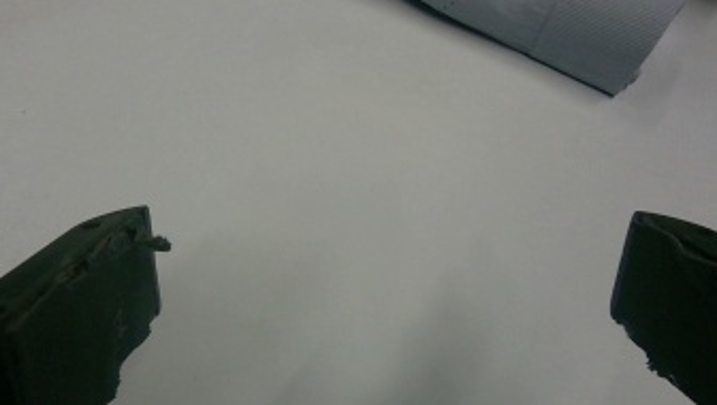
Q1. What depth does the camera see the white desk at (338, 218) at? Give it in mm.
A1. The white desk at (338, 218) sits about 183 millimetres away.

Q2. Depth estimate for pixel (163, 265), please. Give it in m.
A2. It's 0.158 metres away.

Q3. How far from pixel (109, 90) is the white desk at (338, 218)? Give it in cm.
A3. My estimate is 12.3 centimetres.

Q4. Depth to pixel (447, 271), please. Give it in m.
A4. Around 0.175 metres.

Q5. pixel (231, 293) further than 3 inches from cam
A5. Yes

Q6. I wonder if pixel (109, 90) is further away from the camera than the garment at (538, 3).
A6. No

